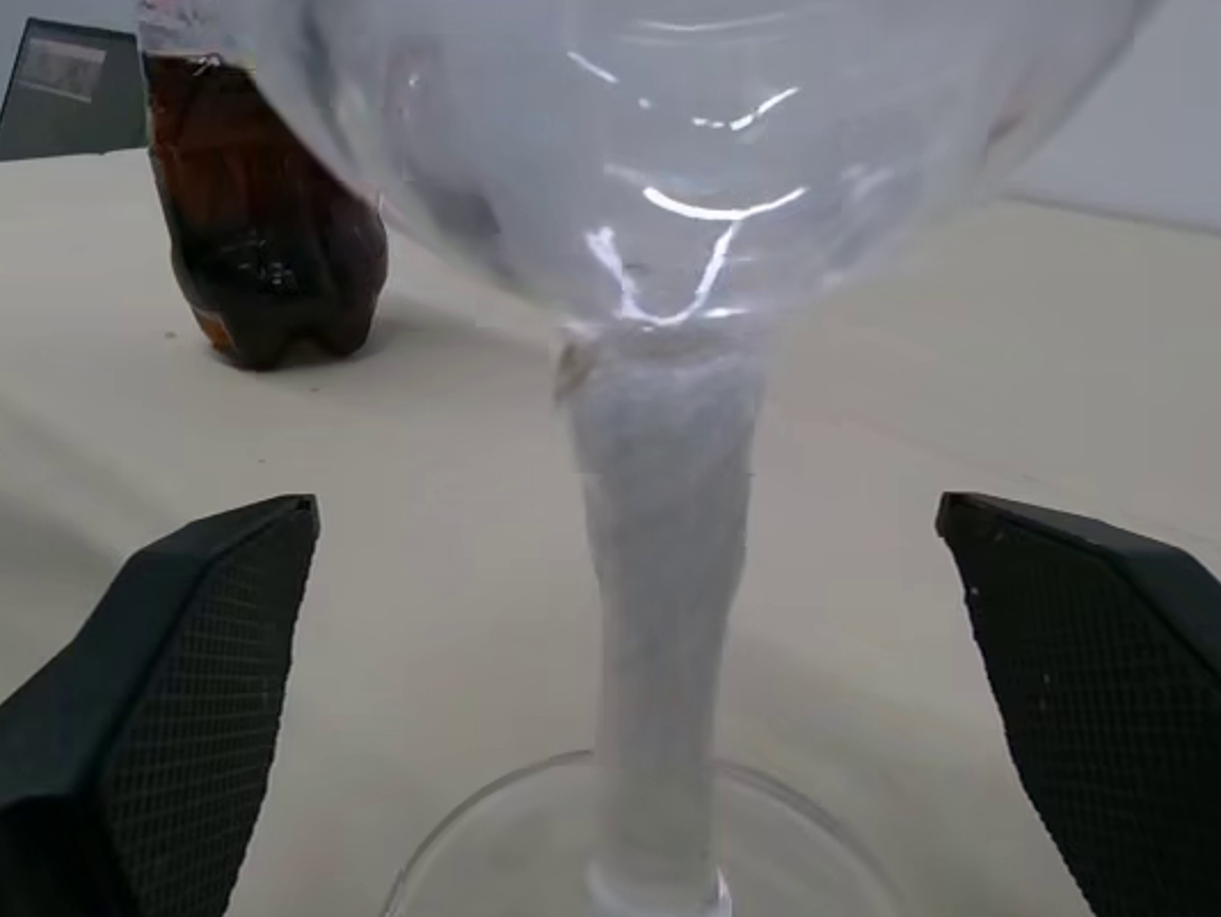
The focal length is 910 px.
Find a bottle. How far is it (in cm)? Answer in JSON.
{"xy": [277, 243], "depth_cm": 28.3}
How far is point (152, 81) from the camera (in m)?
0.266
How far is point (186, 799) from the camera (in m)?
0.066
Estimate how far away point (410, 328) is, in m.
0.342
